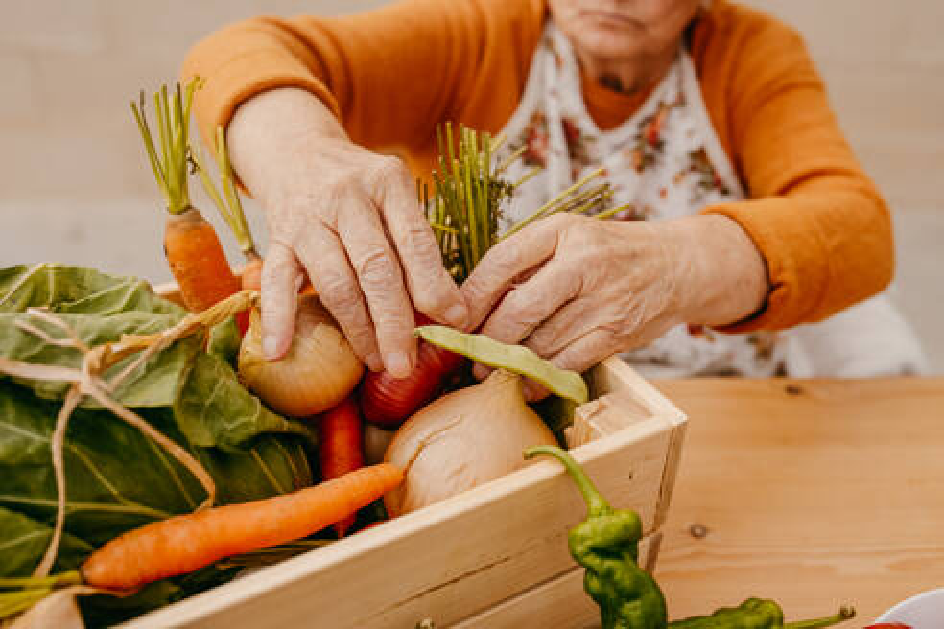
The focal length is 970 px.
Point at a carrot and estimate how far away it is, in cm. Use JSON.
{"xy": [231, 528], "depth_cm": 44.7}
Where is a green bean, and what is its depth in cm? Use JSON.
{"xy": [509, 359], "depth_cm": 49.4}
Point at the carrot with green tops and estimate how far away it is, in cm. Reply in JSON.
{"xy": [183, 217], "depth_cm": 54.6}
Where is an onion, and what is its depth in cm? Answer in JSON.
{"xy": [463, 442], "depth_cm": 49.2}
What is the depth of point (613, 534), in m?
0.439
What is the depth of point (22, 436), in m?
0.422
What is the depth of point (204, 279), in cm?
55.5
